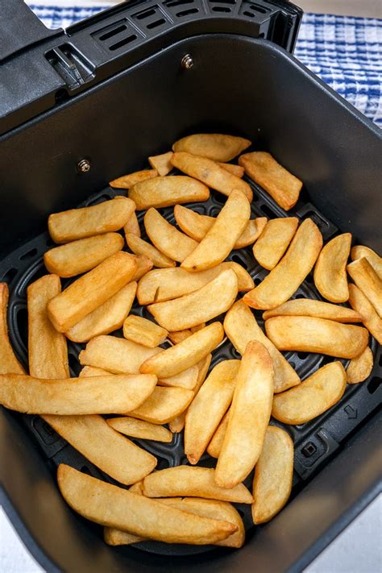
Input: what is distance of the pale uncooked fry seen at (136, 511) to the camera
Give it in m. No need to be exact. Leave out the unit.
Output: 0.47
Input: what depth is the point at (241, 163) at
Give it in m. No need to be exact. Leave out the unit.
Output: 0.62
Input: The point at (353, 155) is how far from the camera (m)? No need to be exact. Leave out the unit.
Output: 0.56
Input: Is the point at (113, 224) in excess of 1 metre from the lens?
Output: no
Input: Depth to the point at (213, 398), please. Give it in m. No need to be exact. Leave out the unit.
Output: 0.51
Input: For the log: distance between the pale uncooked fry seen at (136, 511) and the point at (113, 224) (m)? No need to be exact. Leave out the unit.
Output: 0.18
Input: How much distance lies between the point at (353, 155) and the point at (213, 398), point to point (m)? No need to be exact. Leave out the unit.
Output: 0.18
